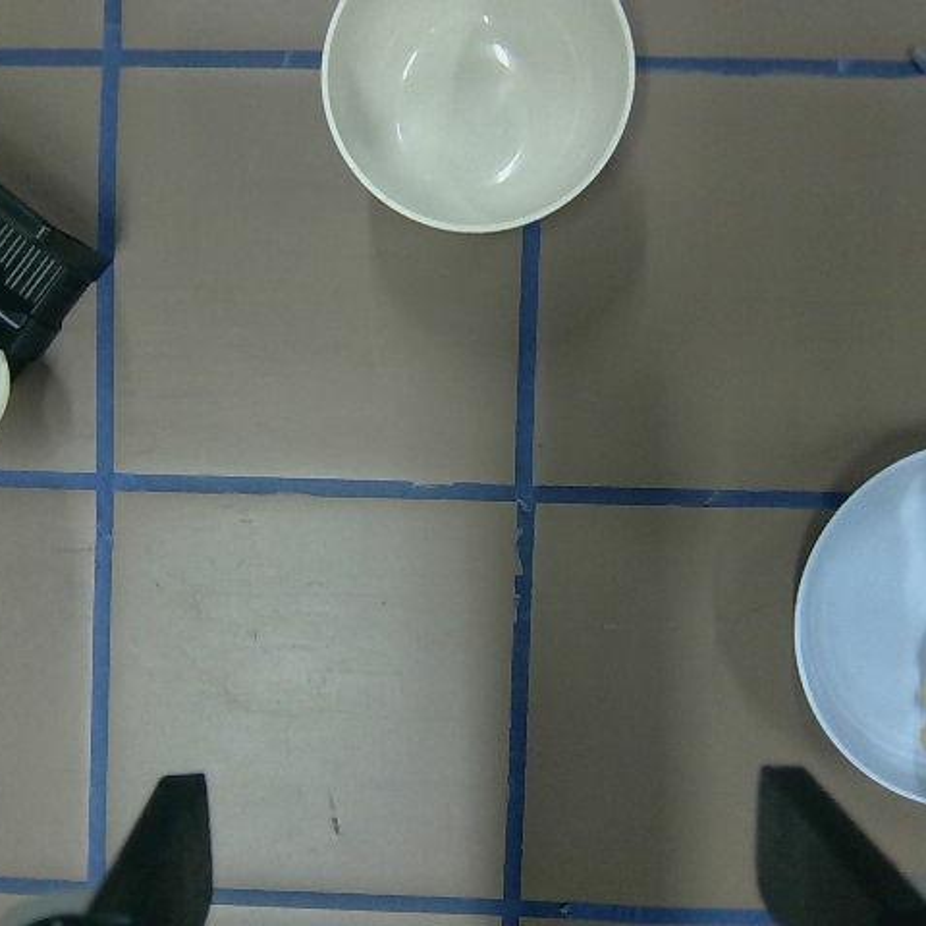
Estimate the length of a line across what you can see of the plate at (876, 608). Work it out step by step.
Physical size ≈ 18.4 cm
Edges: (907, 458), (907, 795)
Size in the image = 795 − 458 = 337 px
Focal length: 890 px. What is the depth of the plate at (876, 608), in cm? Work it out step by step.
Depth = focal length × physical size ÷ size in the image = 890 × 18.4 ÷ 337 = 48.6 cm
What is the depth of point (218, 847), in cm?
51.8
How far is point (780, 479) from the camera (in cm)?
50.2
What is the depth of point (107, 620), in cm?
51.6
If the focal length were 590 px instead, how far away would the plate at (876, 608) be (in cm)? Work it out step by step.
Depth = focal length × physical size ÷ size in the image = 590 × 18.4 ÷ 337 = 32.2 cm
